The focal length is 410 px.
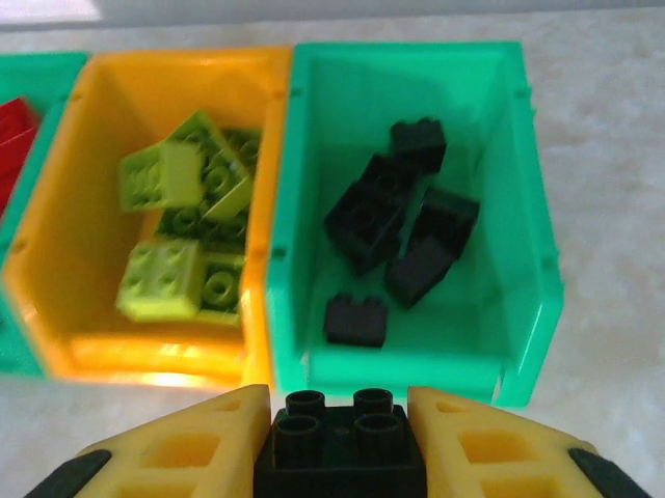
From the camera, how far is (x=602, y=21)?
1.027 feet

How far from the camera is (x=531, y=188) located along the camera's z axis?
18.1 cm

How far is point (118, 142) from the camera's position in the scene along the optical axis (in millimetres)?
246

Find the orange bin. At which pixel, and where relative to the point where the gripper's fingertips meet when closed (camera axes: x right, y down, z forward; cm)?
(156, 353), offset (-8.8, 1.4, 10.8)

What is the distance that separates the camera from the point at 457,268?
244 mm

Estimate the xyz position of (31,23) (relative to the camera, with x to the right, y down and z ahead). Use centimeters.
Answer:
(-27.3, -20.9, 36.8)

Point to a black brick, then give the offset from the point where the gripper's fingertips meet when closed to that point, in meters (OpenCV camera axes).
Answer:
(341, 451), offset (0.001, 0.002, -0.016)

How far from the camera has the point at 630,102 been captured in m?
0.284

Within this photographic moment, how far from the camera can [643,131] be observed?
0.903 feet

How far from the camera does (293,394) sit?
94 mm

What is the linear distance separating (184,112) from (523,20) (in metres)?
0.270

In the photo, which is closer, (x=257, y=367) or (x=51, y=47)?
(x=257, y=367)

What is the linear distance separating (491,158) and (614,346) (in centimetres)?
12.6

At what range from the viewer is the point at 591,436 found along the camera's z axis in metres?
0.212

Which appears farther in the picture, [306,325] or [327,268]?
[327,268]

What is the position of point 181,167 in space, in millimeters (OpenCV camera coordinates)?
(-77, -44, 207)

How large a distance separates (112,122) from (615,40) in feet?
1.180

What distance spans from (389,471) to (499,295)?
0.509 feet

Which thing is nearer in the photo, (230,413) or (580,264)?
(230,413)
